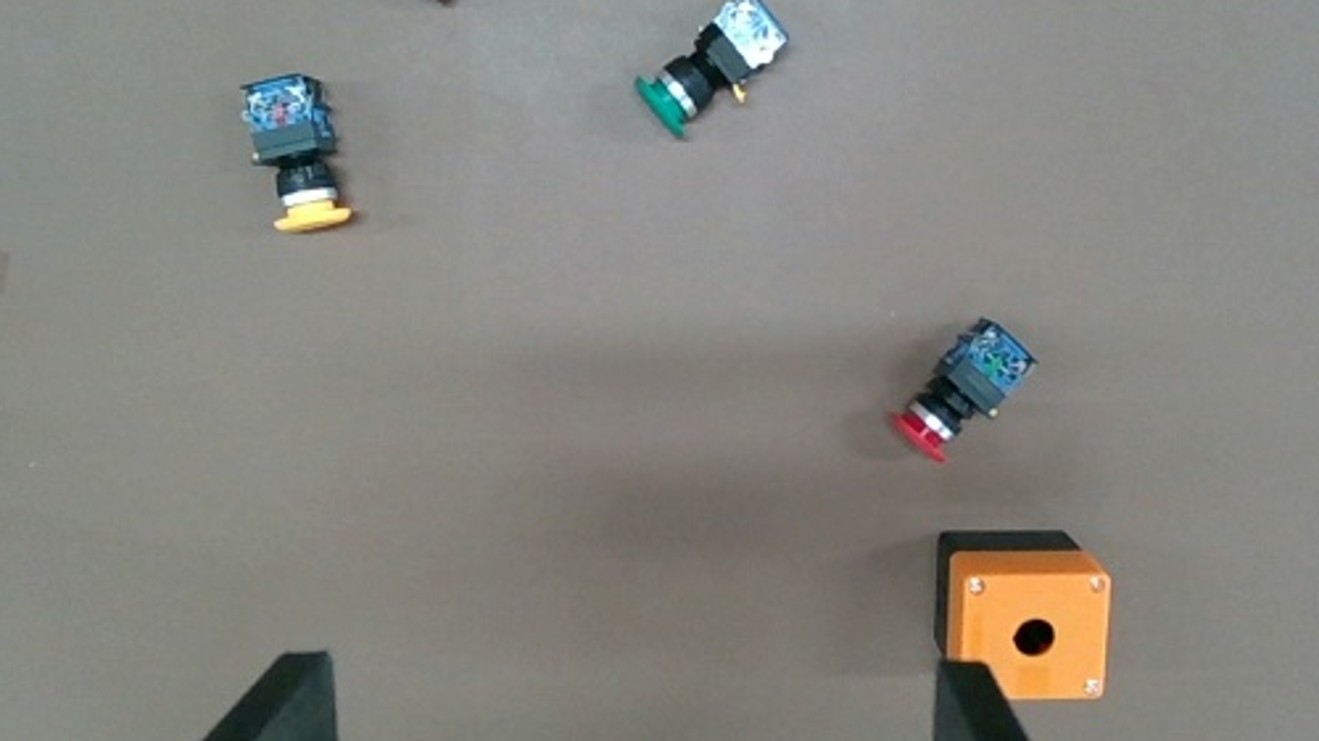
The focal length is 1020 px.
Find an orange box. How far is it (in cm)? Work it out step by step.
Location: (1024, 594)
Opposite edges: (1024, 531), (1024, 697)
Apparent size = 697 - 531 = 166 px
Real size ≈ 9.1 cm
Depth = focal length * real size / apparent size = 1020 * 9.1 / 166 = 55.9 cm
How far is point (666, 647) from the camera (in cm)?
60.3
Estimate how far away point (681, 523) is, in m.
0.590
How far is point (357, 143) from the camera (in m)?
0.556
